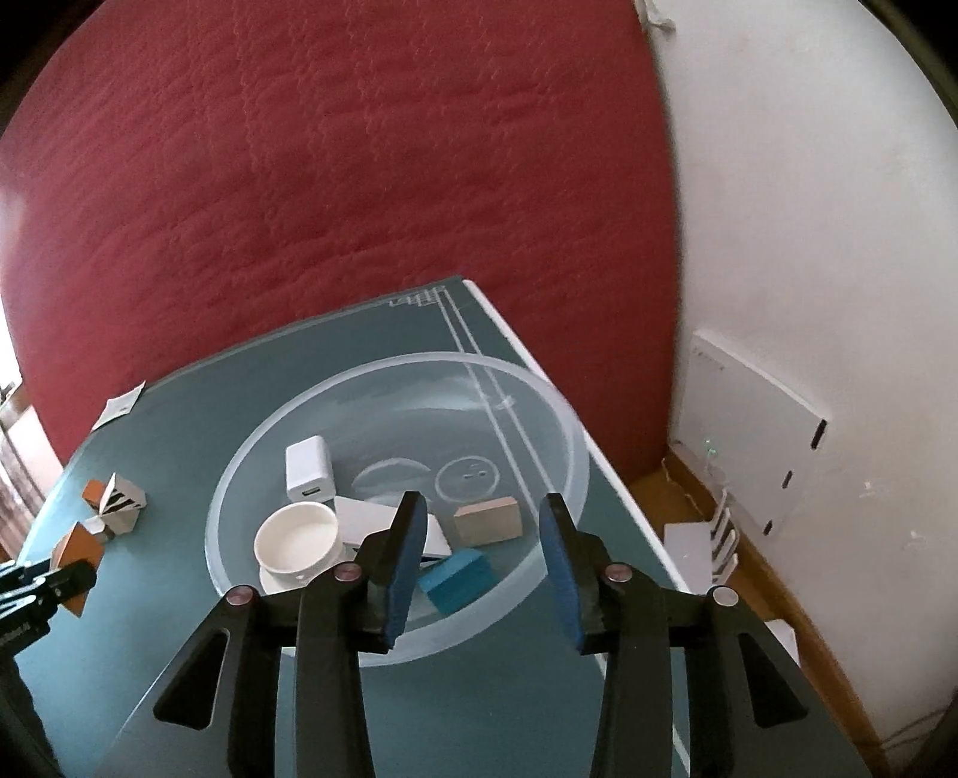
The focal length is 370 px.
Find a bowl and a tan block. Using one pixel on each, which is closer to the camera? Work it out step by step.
Bowl: pixel (539, 383), depth ~ 22.3 cm
Tan block: pixel (488, 521), depth ~ 17.3 cm
Depths: 17.3 < 22.3
Closer to the camera: tan block
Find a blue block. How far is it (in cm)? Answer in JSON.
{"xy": [458, 578], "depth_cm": 14.1}
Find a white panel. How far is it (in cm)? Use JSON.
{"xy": [755, 431], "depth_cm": 61.5}
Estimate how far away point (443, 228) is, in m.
0.56
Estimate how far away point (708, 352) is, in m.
0.71
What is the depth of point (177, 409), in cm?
38.0
